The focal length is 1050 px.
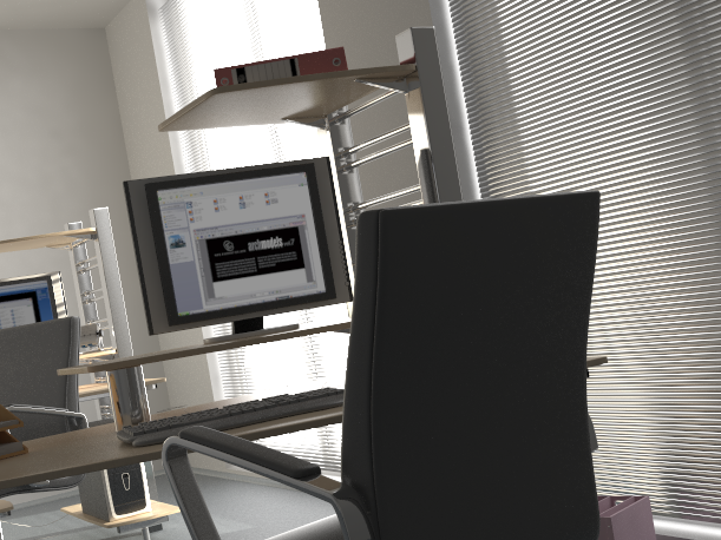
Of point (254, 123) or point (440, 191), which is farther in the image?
point (254, 123)

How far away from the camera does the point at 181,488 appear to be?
62.7 inches

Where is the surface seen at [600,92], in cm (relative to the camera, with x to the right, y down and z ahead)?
(76, -56, 332)

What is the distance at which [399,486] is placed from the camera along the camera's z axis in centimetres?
136

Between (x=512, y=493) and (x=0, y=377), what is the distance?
280cm

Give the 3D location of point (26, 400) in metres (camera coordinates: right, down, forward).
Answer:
(-1.20, 0.47, 3.76)

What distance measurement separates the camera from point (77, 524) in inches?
217

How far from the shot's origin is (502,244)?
1.46 metres

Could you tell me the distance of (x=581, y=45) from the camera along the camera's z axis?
3370mm

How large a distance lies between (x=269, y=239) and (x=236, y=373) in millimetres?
3599

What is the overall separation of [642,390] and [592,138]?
2.70 feet

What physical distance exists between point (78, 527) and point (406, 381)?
449 cm

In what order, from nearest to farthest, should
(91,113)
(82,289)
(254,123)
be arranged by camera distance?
(254,123) → (82,289) → (91,113)

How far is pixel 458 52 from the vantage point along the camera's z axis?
154 inches

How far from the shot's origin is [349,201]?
296 centimetres

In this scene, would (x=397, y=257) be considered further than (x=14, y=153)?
No

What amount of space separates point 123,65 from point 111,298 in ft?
7.92

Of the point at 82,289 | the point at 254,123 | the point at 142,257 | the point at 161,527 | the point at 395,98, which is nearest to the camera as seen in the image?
the point at 142,257

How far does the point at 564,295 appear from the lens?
5.21ft

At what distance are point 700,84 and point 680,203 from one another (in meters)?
0.35

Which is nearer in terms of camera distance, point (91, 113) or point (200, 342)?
point (200, 342)

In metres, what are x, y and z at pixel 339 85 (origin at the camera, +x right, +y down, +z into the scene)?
(-0.05, -0.45, 2.57)

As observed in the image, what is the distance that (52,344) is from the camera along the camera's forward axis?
379 cm
